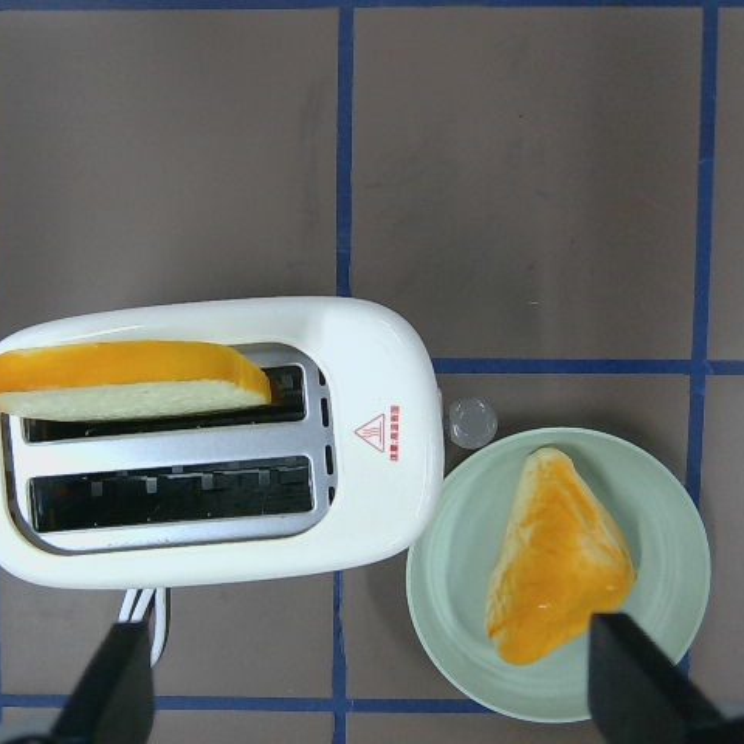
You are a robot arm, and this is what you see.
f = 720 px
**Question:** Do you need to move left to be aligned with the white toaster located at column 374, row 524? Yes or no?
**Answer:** No.

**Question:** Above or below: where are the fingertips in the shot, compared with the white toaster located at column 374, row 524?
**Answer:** Below.

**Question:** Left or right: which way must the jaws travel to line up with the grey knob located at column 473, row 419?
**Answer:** Right.

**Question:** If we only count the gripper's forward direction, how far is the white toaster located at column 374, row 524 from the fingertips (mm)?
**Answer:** 165 mm.

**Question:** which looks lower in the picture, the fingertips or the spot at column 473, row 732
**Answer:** The spot at column 473, row 732.

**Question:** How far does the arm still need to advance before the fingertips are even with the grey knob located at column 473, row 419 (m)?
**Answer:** 0.182 m.

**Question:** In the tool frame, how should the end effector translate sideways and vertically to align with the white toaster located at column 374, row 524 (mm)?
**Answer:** 16 mm right; 26 mm down.

